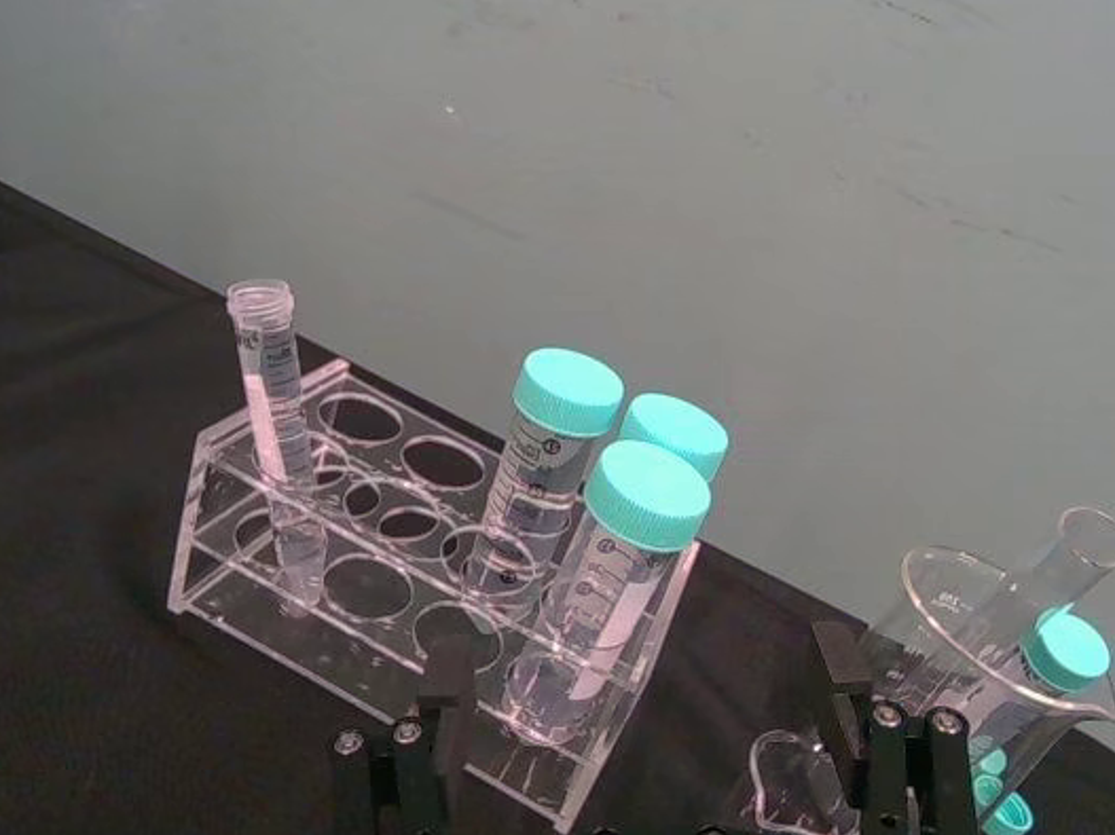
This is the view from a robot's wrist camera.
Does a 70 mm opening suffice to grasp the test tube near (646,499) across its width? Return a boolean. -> True
